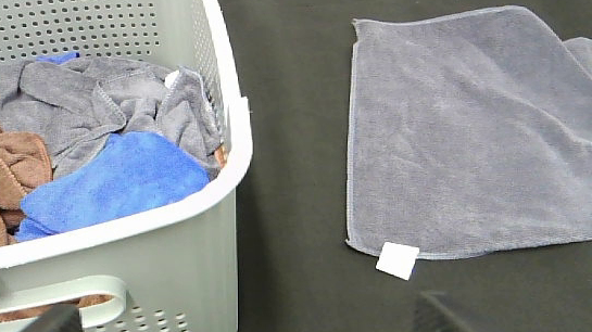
- Which way, right or left, is the correct direction to pan the camera to centre the blue cloth @ (141, 171)?
- left
- Compared with the spot now at the image centre, does the blue cloth @ (141, 171) slip out of the picture earlier or later when the camera turns right?
- earlier
